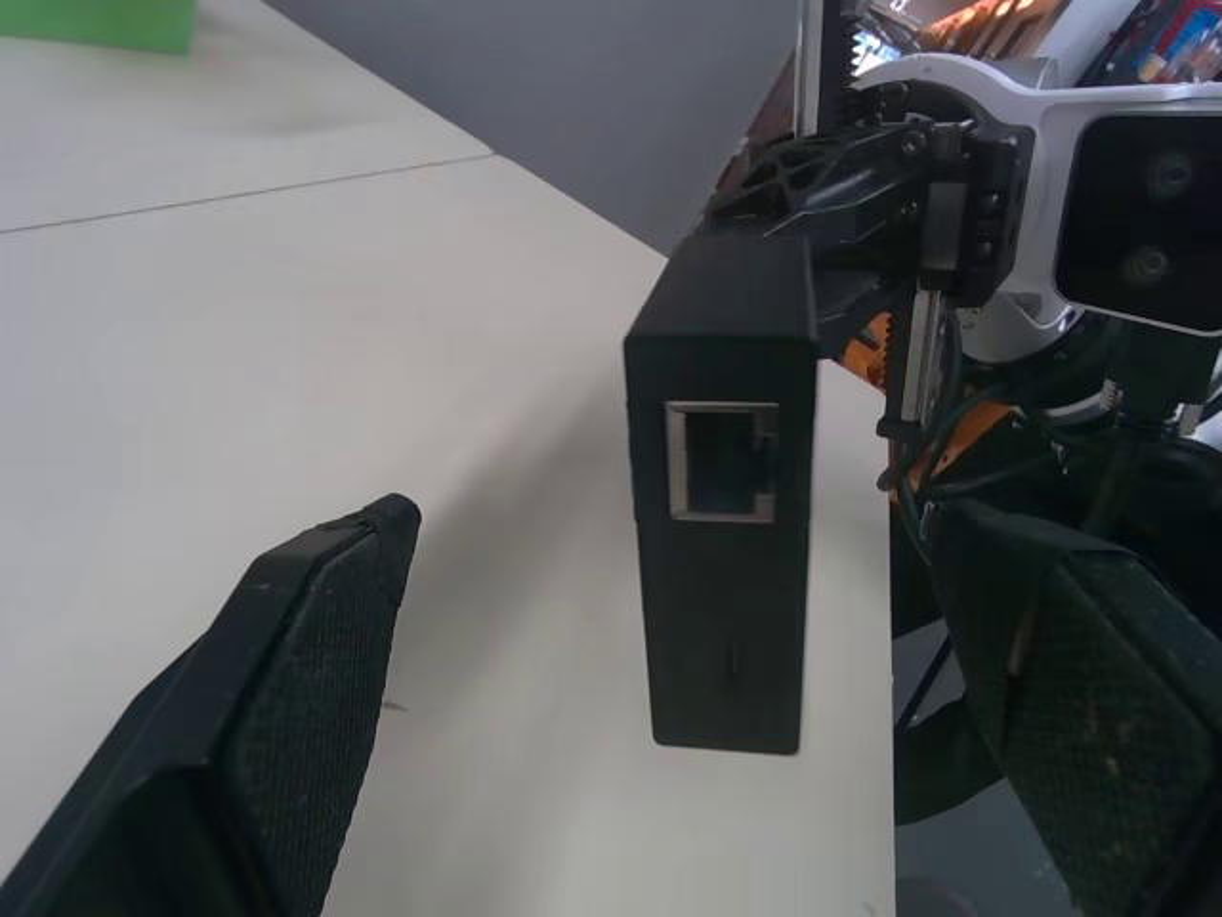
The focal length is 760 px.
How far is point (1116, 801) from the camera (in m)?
0.065
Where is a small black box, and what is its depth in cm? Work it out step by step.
Location: (718, 348)
Endpoints: (634, 494), (808, 494)
Size in pixels = 808 - 634 = 174 px
Physical size ~ 1.8 cm
Depth = focal length * physical size / size in pixels = 760 * 1.8 / 174 = 7.9 cm
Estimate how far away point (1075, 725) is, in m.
0.069
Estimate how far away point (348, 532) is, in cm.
8.5
